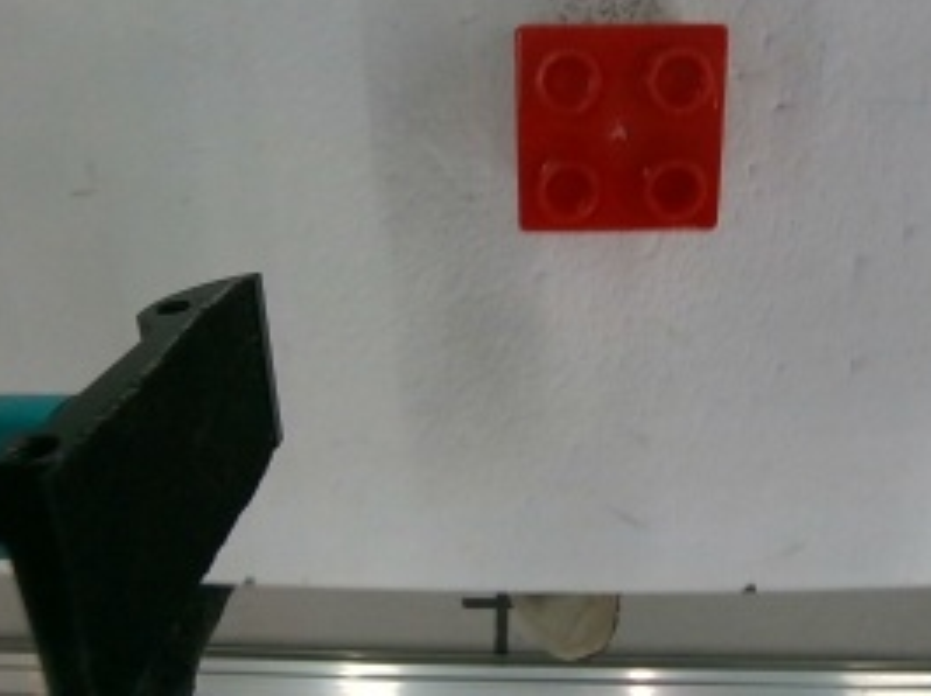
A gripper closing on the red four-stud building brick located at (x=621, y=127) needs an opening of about 3 cm.
